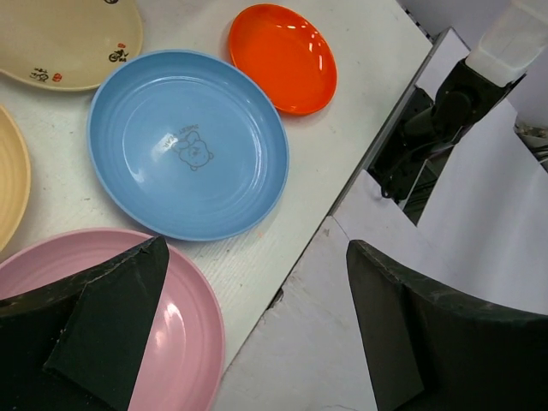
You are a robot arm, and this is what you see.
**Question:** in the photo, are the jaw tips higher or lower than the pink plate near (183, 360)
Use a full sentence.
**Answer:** The jaw tips are higher in the photo.

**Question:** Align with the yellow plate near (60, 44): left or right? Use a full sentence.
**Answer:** Relative to my fingers, the yellow plate near (60, 44) is on my left.

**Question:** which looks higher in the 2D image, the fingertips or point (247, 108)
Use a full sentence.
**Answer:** In the 2D image, point (247, 108) appears higher than the fingertips.

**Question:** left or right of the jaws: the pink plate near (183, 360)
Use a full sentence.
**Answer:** In this image, the pink plate near (183, 360) sits on the gripper's left.

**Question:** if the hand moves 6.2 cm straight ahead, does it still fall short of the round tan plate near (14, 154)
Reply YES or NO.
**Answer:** YES

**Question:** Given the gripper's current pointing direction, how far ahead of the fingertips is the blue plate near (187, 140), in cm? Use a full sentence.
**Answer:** The blue plate near (187, 140) lies ahead of the gripper tips, along the gripper axis, by 19.4 cm.

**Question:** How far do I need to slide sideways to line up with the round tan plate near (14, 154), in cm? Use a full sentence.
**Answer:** The sideways correction needed to align the end effector with the round tan plate near (14, 154) is 20.1 cm to the left.

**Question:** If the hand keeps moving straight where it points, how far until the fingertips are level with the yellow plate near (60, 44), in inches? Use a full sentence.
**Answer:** Along the gripper's pointing direction, the yellow plate near (60, 44) lies ahead of the fingertips by 9.3 in.

